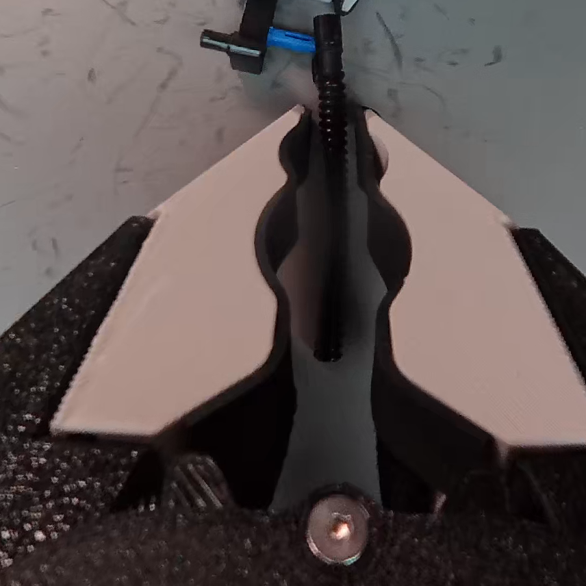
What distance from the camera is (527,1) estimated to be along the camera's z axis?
14.6 cm

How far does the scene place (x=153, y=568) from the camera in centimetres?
5.7

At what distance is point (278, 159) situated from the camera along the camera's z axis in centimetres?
11.0

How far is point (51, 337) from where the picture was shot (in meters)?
0.080

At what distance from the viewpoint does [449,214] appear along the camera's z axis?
96mm
